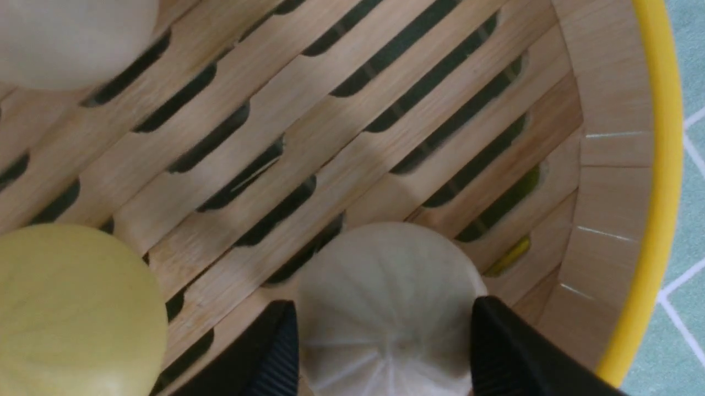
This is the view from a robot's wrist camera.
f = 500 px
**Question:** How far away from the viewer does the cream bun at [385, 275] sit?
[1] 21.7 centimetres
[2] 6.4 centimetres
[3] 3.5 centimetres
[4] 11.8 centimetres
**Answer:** 4

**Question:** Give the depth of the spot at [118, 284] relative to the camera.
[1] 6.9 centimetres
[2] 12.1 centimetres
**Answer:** 2

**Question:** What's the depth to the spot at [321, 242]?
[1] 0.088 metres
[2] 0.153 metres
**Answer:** 2

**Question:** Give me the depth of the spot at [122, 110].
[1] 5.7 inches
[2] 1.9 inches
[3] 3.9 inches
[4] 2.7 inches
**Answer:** 1

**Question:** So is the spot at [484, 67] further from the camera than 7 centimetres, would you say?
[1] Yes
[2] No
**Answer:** 1

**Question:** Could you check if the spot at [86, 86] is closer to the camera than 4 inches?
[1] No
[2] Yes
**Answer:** 1

